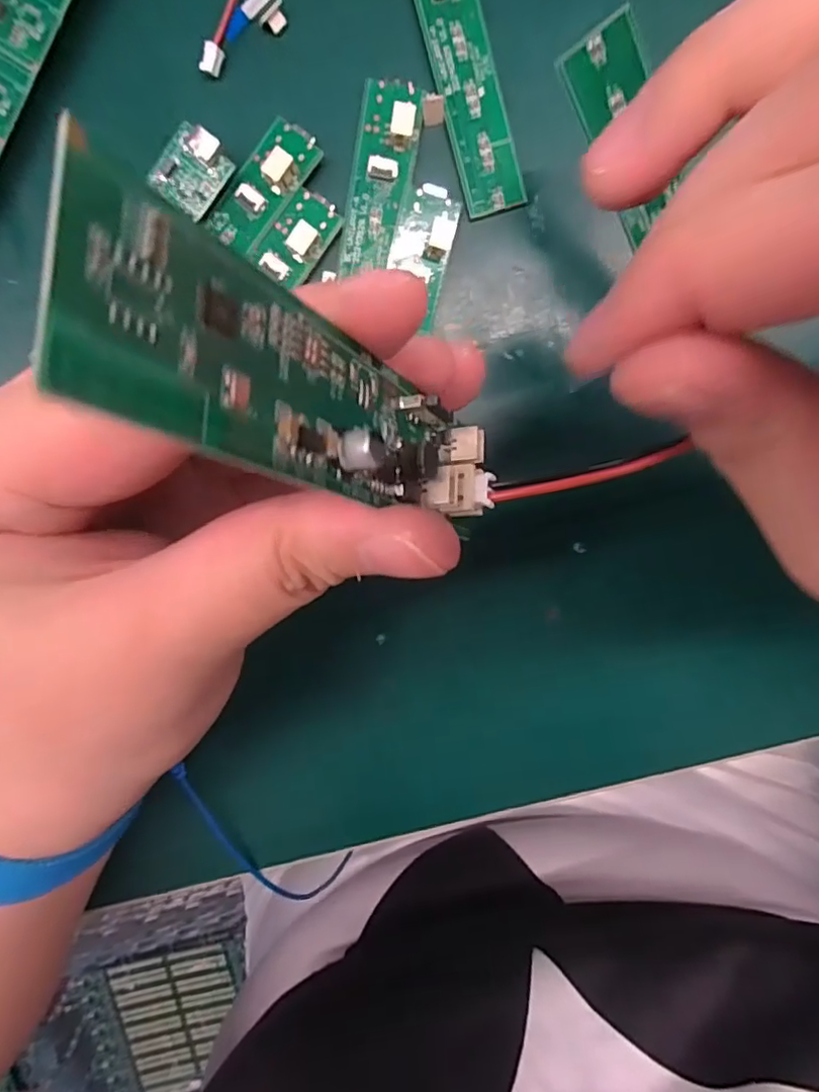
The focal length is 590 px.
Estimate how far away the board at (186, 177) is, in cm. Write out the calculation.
Edge pixels: (215, 136), (168, 203)
Physical size ~ 2.3 cm
Apparent size = sqrt((215 - 168)**2 + (203 - 136)**2) = 82 px
Distance = focal length * physical size / apparent size = 590 * 2.3 / 82 = 16.5 cm
